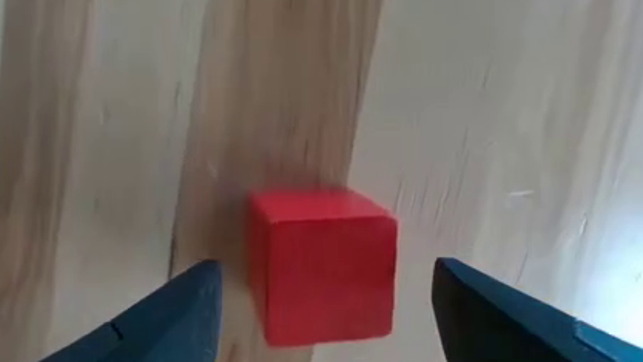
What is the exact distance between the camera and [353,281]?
0.111 metres

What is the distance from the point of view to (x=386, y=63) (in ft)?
0.446

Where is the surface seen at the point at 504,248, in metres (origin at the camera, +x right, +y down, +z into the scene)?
(0.056, 0.021, 0.157)

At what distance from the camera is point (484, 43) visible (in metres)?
0.143

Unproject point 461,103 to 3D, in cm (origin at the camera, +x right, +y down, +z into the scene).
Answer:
(3.9, -2.2, 14.4)

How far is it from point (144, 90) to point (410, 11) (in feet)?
0.236

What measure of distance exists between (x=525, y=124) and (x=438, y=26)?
3.9cm

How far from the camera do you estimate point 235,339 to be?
0.452 ft

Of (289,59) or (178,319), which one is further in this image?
(289,59)

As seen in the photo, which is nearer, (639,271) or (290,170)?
(290,170)

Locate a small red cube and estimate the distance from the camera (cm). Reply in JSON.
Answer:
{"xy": [321, 262], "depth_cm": 10.8}

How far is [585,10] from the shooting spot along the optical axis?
15.0 centimetres

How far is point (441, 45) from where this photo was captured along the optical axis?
0.139m

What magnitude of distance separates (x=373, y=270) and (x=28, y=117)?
8.8cm

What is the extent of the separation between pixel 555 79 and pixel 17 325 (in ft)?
0.533

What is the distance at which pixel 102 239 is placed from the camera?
123mm

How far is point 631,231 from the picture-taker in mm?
169

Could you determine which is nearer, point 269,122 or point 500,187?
point 269,122
